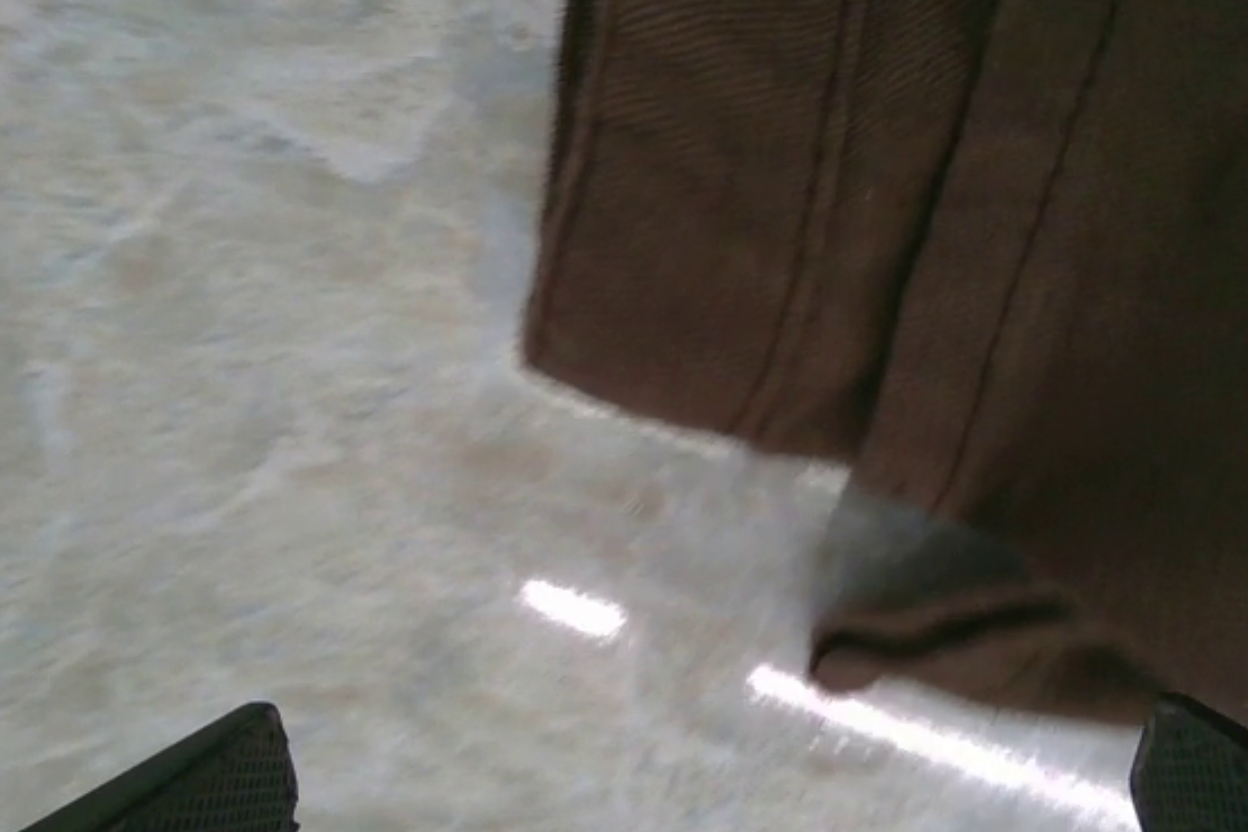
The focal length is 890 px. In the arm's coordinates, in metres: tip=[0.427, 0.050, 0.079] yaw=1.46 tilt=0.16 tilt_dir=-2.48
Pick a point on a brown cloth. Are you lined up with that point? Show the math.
Brown cloth: at (1009, 204)
Where the gripper would land: (757, 483)
Offset right in the image ≈ 0.040 m
Offset up in the image ≈ 0.051 m
Image right, in the arm's axes = (cos(yaw), sin(yaw)) = (cos(1.46), sin(1.46)) = (0.111, 0.994)
Image up, in the arm's axes = (-sin(yaw), cos(yaw)) = (-0.994, 0.111)
Move = offset right · image right + offset up · image up = 0.040 · (0.111, 0.994) + 0.051 · (-0.994, 0.111) = (-0.046, 0.045) m
New position = tip + move = (0.427, 0.050) + (-0.046, 0.045) = (0.381, 0.095) m
Distance to move = √((-0.046)² + 0.045²) = 0.064 m
Lined up (within 0.02 m)? 0.064 ≥ 0.02, so no
